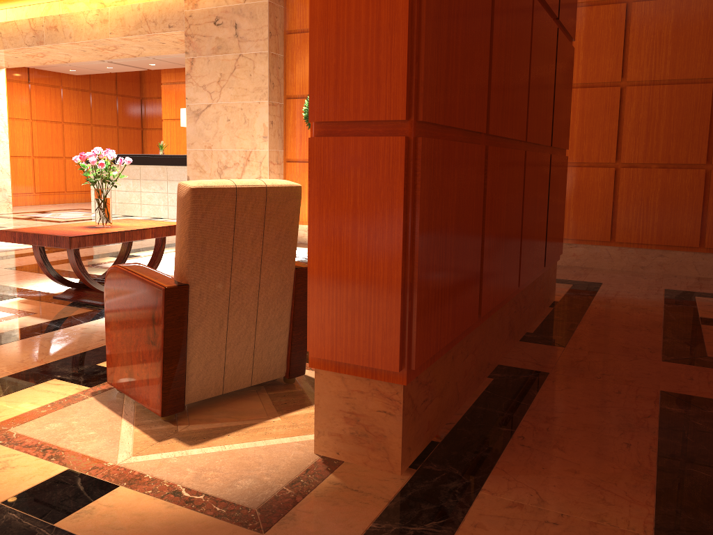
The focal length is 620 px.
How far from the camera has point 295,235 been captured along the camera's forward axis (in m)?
2.69

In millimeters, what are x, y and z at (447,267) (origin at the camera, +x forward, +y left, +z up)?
(2242, -330, -88)

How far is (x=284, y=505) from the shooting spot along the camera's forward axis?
188cm

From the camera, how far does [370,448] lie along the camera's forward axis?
6.93 ft

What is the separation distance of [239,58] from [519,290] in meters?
5.50

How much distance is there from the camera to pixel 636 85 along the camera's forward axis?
6.09 meters

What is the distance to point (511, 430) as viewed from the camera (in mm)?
2438

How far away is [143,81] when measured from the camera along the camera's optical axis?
16232 mm

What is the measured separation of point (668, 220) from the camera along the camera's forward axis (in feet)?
19.9

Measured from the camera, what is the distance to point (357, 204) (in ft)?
6.54

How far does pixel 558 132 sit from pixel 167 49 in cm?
710

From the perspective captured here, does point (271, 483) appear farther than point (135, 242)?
No

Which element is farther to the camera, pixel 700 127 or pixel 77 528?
pixel 700 127

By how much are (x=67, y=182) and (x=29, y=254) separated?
27.9 feet

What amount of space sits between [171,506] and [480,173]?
1.66 meters

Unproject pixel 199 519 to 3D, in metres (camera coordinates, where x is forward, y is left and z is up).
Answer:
(1.80, 0.46, -0.81)

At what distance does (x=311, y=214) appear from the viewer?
2.07 m

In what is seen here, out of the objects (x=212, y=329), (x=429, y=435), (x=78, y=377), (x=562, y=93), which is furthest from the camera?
(x=562, y=93)

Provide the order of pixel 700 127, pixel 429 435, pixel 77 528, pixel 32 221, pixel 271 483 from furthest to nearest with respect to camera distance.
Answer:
pixel 32 221 → pixel 700 127 → pixel 429 435 → pixel 271 483 → pixel 77 528

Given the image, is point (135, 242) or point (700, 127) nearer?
point (700, 127)

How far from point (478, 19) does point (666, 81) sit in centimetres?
446

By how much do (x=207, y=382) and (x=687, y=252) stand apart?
5244mm

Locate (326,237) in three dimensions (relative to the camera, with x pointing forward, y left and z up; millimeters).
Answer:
(2058, 101, 16)
